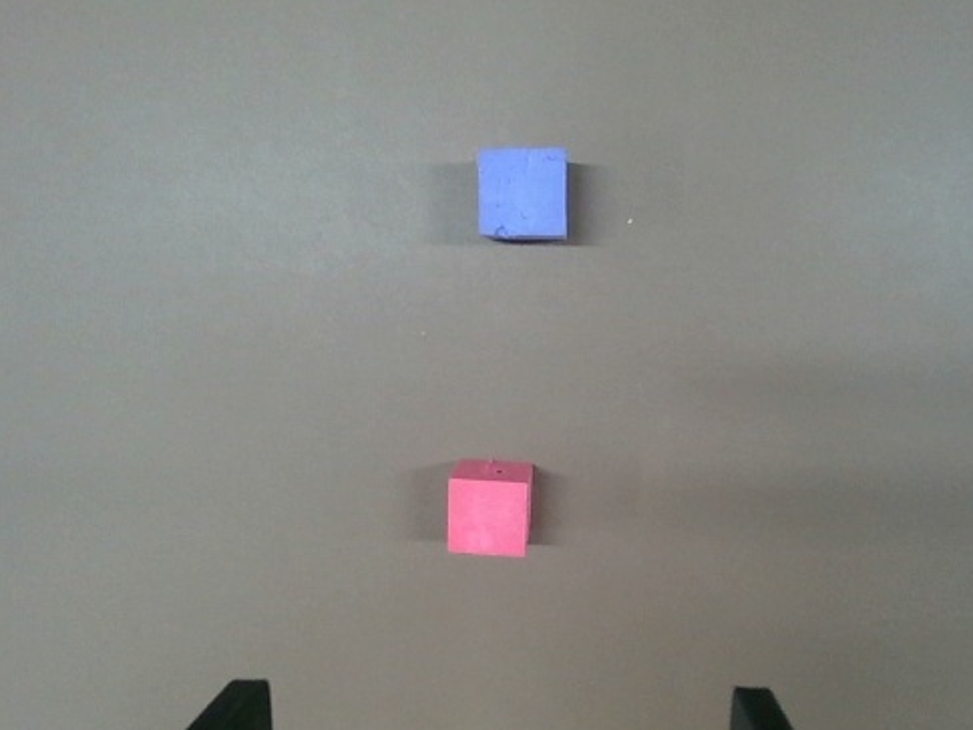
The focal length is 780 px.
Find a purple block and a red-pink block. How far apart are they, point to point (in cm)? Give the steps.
Purple block: pixel (519, 177), depth ≈ 54.0 cm
Red-pink block: pixel (489, 493), depth ≈ 58.5 cm
Offset in the image plane ≈ 22.3 cm
Depth offset = 58.5 − 54.0 = 4.5 cm
Total distance = √(offset in the image plane² + depth offset²) = √(22.3² + 4.5²) = 22.7 cm
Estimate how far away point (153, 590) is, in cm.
67.1
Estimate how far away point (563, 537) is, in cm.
65.2
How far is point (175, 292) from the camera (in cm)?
61.9
